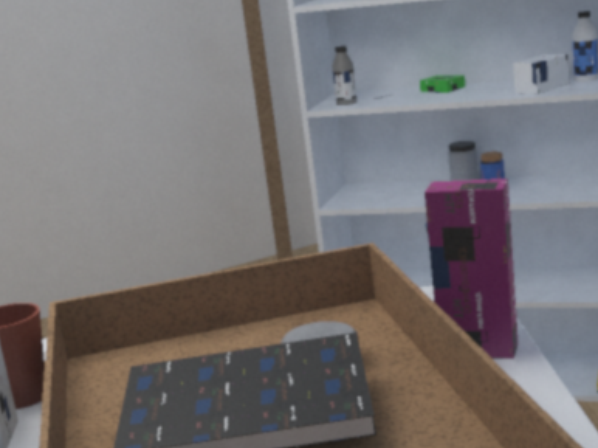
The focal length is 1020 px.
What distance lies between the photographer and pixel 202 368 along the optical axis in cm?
103.3

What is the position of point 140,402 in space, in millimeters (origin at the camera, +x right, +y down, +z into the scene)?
(-154, 173, 988)

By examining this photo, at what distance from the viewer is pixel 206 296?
1.247 m

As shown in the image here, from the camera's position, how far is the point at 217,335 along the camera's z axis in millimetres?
1241

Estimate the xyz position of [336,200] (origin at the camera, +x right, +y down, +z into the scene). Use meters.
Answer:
(0.102, -0.062, 2.741)

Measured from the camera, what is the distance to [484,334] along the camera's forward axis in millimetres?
1079

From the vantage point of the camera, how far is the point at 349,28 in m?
2.770

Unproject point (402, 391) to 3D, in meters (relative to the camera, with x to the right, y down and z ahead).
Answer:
(0.105, 0.170, 1.031)

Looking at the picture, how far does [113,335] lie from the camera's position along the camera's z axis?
1235mm

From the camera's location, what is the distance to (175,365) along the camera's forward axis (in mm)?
1047

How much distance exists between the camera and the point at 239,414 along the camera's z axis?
0.940 metres

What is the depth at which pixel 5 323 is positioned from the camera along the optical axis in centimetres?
114.8
